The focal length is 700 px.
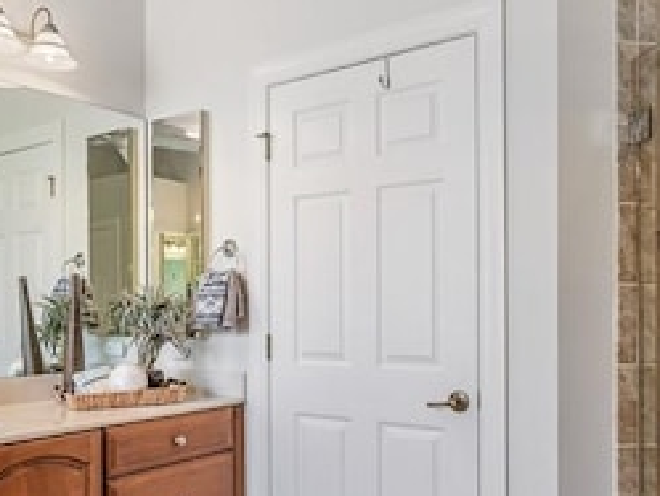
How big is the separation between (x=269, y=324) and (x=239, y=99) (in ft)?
2.91

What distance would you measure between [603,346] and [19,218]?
2005 mm

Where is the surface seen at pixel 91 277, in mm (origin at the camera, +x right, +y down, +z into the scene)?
(-952, 124, 2711)

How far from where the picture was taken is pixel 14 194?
2.50 metres

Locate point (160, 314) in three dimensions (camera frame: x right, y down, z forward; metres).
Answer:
(-0.67, 0.27, 2.68)

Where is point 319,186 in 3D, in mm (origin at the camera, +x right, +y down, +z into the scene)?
(-48, -206, 2531)

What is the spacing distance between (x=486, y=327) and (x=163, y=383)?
1.21 meters

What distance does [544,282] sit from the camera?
2056 millimetres

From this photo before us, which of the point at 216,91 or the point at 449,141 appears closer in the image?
the point at 449,141

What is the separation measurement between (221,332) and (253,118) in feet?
2.75

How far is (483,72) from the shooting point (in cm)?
220

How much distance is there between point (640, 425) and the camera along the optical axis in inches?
80.1

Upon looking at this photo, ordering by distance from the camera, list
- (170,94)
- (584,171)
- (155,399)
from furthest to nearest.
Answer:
1. (170,94)
2. (155,399)
3. (584,171)

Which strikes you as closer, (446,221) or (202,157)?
(446,221)

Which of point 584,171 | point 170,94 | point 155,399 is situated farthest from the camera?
point 170,94

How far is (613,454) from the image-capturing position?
79.4 inches

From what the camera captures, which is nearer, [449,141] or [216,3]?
[449,141]

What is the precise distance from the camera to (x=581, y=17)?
6.95 feet

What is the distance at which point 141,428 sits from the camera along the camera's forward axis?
2218 mm

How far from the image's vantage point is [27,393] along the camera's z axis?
2.49 m

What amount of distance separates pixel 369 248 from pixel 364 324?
0.86 feet

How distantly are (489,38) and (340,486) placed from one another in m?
1.54

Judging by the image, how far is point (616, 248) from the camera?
2067 mm
